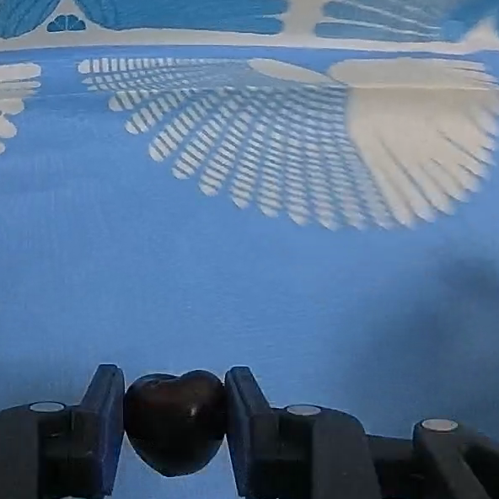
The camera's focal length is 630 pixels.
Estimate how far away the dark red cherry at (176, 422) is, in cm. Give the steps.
Physical span ≈ 2.3 cm
Opposite edges: (172, 375), (181, 475)
Apparent span = sqrt((181 - 172)^2 + (475 - 375)^2) = 100 px
Distance = focal length * physical span / apparent span = 630 * 2.3 / 100 = 14.5 cm
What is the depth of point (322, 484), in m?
0.079
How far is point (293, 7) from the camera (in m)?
0.368
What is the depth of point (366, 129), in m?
0.351
